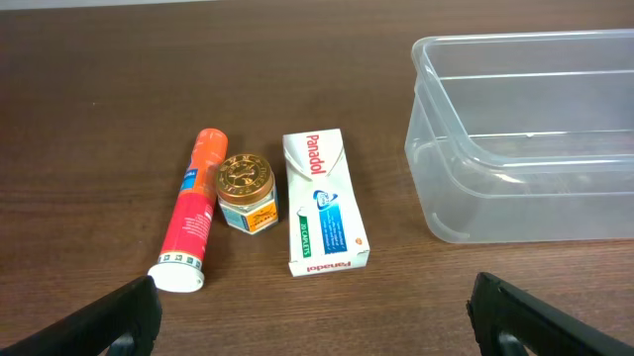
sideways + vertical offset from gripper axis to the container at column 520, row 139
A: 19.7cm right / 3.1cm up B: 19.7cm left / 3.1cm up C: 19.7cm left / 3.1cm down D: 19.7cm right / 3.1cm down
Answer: D
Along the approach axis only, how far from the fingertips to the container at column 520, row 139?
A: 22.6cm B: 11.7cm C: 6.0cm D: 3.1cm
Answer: A
